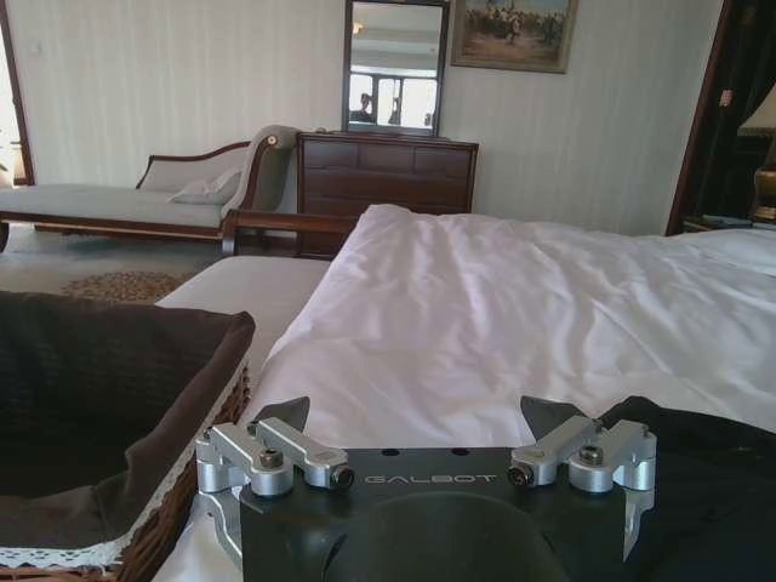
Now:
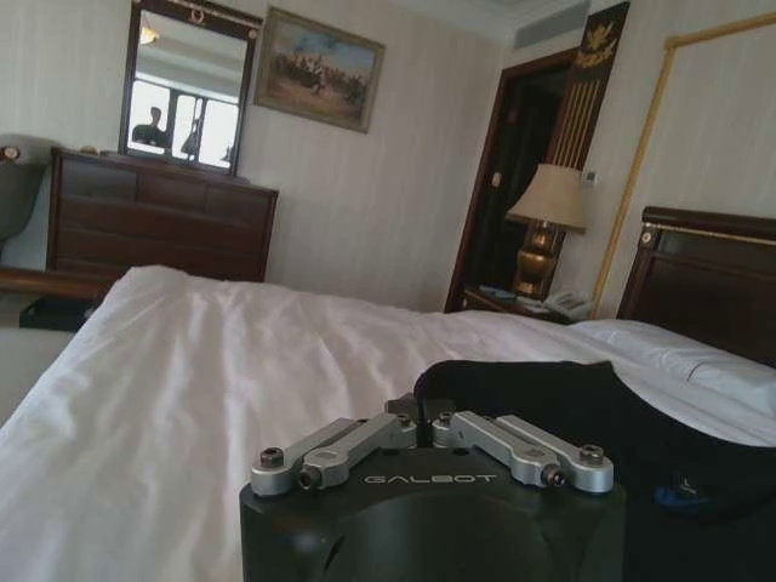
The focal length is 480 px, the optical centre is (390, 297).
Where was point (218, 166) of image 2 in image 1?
[424, 128]
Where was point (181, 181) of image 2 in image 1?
[393, 146]
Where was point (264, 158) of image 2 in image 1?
[463, 116]
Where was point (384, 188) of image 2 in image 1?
[587, 128]
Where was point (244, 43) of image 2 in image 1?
[439, 9]
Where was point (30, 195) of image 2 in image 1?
[283, 174]
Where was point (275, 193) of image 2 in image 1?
[476, 146]
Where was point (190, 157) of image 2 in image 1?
[398, 126]
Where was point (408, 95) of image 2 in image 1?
[610, 22]
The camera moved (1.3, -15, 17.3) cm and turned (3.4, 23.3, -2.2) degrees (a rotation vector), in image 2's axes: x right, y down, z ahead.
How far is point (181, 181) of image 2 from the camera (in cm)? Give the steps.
Same point in image 1: (393, 146)
Lens distortion: small
Corrected for the turn = (393, 146) rotated by (-3.4, -23.3, 2.2) degrees = (195, 162)
Shift in y = 162 − 181 = -19 px
Pixels from centre = 162 − 297 = -135 px
Depth = (focal length × move down − pixels from centre × move ahead) ÷ shift = (480 × (-15) − (-135) × 17.3) ÷ (-19) = (-7200 − (-2335.5)) ÷ (-19) = -4864.5 ÷ (-19) = 256.0 cm
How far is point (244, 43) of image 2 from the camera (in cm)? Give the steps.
Same point in image 1: (439, 9)
Lens distortion: small
Corrected for the turn = (439, 9) rotated by (-3.4, -23.3, 2.2) degrees = (252, 35)
Shift in x = 252 − 244 = 8 px, too small to triangulate
Depth by eye ≈ 289.7 cm
